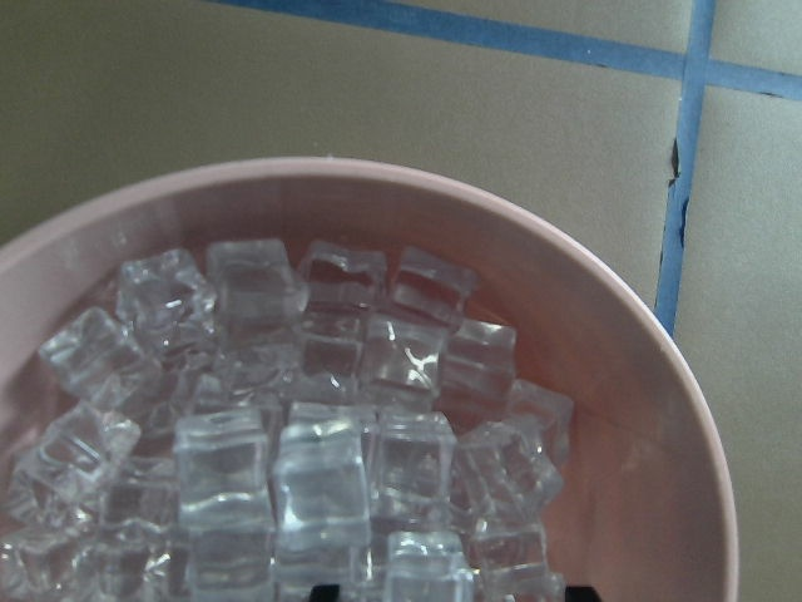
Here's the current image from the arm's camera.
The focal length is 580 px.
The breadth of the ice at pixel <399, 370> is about 2.3 cm.
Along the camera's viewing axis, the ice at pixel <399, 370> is 16.5 cm out.
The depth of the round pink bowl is 16.5 cm.
